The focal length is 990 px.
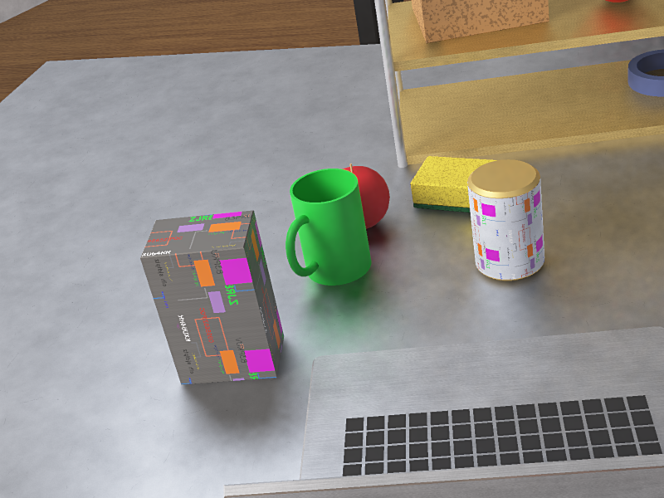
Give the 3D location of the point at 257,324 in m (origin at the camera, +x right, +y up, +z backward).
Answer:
(-0.071, -0.072, -0.945)

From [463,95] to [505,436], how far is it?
67.9 cm

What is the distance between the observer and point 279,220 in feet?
4.04

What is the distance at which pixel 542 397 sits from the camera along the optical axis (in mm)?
882

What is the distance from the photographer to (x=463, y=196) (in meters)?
1.17

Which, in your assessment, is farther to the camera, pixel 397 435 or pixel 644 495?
pixel 397 435

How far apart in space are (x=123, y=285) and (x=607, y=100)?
679 millimetres

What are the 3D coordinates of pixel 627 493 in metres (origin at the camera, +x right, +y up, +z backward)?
(0.190, -0.157, -0.639)

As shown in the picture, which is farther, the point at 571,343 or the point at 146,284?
the point at 146,284

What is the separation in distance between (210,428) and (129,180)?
54.8cm

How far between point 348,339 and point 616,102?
0.55m

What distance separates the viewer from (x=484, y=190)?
3.283 ft

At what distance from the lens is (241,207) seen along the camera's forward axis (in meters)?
1.27

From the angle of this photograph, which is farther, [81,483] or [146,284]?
[146,284]

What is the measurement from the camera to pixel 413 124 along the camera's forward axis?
1.36 meters

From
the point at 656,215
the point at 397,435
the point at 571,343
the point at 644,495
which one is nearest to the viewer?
the point at 644,495

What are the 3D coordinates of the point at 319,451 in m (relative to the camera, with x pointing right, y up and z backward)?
(-0.011, -0.178, -0.871)

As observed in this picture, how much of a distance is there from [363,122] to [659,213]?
466 millimetres

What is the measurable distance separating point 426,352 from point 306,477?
7.27 inches

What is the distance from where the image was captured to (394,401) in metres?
0.91

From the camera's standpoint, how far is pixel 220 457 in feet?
2.96

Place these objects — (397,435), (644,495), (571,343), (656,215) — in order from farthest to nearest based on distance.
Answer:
1. (656,215)
2. (571,343)
3. (397,435)
4. (644,495)

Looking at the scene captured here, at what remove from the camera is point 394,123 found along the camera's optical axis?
125.7 centimetres
